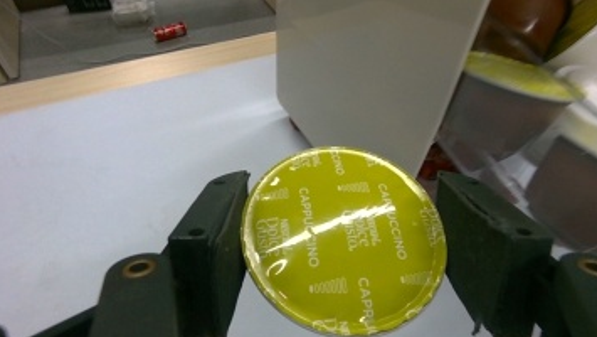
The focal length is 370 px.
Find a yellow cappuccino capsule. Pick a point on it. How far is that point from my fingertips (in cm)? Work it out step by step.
Where the fingertips would meet: at (346, 192), depth ~ 11.2 cm
Yellow cappuccino capsule: at (343, 233), depth ~ 9.0 cm
Forward = object depth - fingertip depth = 9.0 - 11.2 = -2.2 cm
Right of the fingertips ~ -0.3 cm
Down from the fingertips ~ 0.9 cm
Straight-line distance = sqrt(forward**2 + right**2 + down**2) = sqrt((-2.2)**2 + (-0.3)**2 + 0.9**2) = 2.4 cm
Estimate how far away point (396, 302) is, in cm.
8.2
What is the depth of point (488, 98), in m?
0.140
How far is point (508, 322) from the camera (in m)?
0.073
